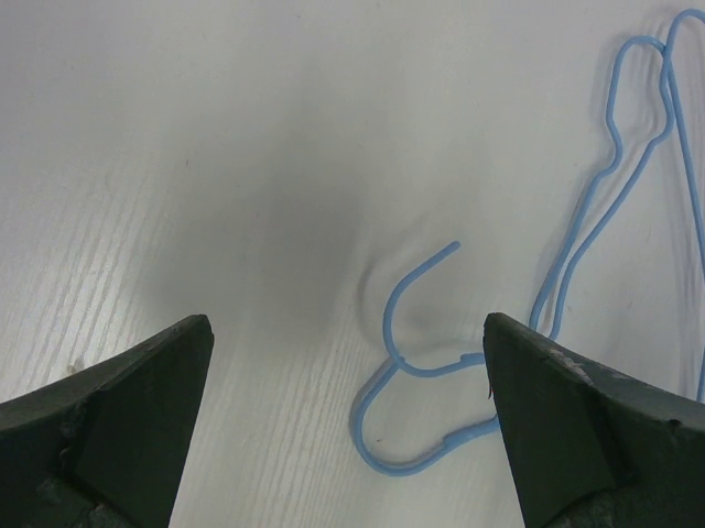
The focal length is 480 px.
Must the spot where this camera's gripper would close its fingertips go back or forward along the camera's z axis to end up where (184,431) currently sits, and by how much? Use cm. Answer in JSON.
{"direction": "back", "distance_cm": 2.5}

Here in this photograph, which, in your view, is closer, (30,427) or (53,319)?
(30,427)

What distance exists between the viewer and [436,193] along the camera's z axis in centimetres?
23.8

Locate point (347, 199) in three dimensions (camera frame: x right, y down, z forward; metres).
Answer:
(-0.002, -0.030, 0.224)

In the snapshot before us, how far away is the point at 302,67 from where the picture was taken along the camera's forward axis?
216mm

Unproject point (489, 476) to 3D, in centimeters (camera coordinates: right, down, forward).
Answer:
(7.3, 11.3, 25.1)

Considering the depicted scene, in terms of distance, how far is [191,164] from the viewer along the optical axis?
202mm

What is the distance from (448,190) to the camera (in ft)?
0.787

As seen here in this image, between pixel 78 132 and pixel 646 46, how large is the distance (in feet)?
0.999

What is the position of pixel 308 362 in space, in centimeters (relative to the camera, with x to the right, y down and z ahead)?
(-2.0, 4.6, 22.0)

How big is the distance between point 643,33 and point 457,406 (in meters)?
0.241

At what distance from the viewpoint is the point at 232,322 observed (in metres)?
0.209

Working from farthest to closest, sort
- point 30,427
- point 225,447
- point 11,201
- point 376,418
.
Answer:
point 376,418, point 225,447, point 11,201, point 30,427

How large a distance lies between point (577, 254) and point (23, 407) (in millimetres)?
262

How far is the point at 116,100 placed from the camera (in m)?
0.193

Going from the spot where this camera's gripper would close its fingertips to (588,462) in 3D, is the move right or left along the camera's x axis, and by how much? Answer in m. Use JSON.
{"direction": "right", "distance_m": 0.045}

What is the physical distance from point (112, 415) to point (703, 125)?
0.352 m

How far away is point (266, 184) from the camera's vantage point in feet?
0.696

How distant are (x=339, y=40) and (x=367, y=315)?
0.130 metres

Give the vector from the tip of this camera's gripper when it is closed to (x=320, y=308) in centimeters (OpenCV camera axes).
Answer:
(-1.3, 0.2, 7.2)

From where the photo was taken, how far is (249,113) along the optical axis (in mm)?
209

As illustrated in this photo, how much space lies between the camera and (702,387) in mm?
298

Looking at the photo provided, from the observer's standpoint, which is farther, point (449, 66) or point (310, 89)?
point (449, 66)

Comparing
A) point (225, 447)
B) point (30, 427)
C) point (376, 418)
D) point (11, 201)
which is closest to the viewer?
point (30, 427)

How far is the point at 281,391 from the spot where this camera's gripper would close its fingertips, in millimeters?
84

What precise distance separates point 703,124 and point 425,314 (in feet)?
0.721

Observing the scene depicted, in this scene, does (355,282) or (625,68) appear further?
(625,68)
